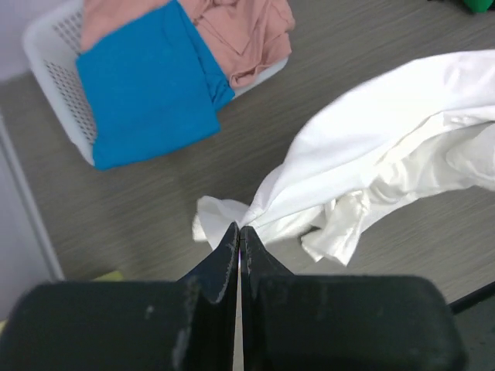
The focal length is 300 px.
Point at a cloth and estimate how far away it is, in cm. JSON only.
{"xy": [153, 69], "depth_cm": 44.8}
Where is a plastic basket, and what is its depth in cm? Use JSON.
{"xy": [52, 36], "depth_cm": 47.6}
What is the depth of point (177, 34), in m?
0.448
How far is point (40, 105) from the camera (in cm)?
55.5
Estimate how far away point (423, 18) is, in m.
0.572
